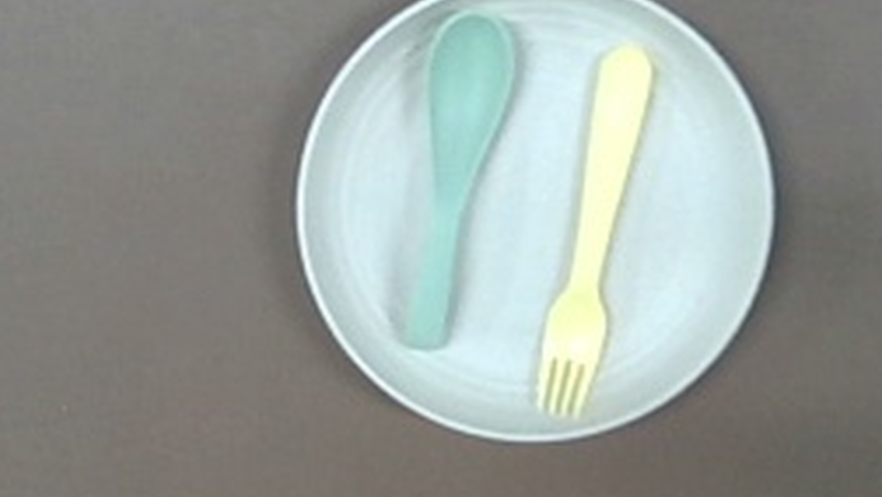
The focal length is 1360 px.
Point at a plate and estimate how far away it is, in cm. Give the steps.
Position in the image: (687, 267)
Opposite edges: (299, 206), (775, 206)
Size in pixels = 775 - 299 = 476 px
Real size ≈ 20.5 cm
Depth = focal length * real size / size in pixels = 1360 * 20.5 / 476 = 58.6 cm
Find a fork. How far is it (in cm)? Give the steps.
Position in the image: (579, 320)
Opposite edges: (558, 416), (633, 45)
Size in pixels = sqrt((633 - 558)^2 + (416 - 45)^2) = 379 px
Real size ≈ 16.5 cm
Depth = focal length * real size / size in pixels = 1360 * 16.5 / 379 = 59.2 cm
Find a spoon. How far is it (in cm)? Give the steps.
Position in the image: (467, 75)
Opposite edges: (447, 340), (476, 16)
Size in pixels = sqrt((476 - 447)^2 + (340 - 16)^2) = 325 px
Real size ≈ 14.2 cm
Depth = focal length * real size / size in pixels = 1360 * 14.2 / 325 = 59.4 cm
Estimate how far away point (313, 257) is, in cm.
59.4
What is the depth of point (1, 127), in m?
0.602
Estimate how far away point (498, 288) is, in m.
0.603
